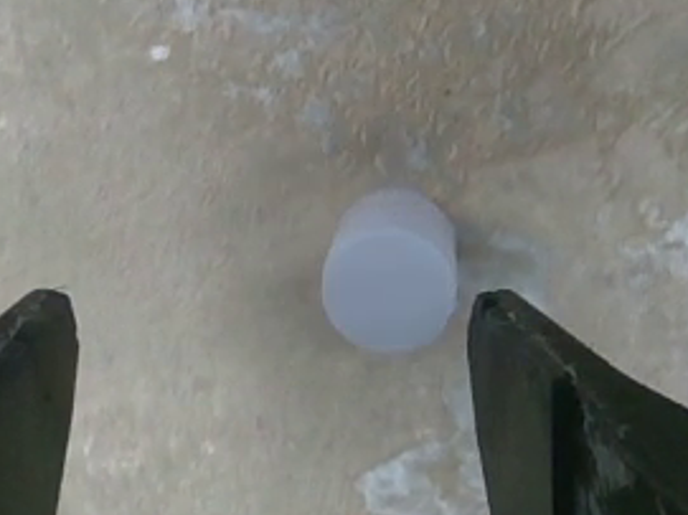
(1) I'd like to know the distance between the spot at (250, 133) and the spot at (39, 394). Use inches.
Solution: 2.1
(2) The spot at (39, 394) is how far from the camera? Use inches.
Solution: 5.9
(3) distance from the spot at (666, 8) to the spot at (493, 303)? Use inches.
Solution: 2.0
